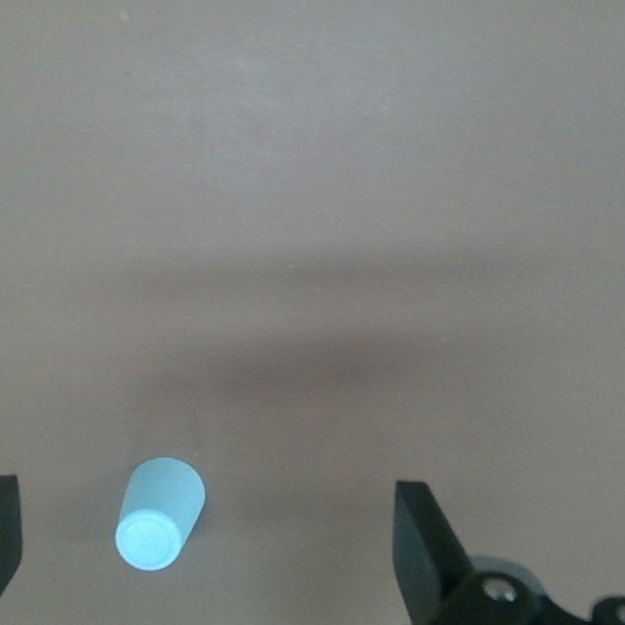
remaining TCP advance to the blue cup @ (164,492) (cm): 38.2
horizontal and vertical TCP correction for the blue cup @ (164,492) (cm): 6.6 left; 19.2 down
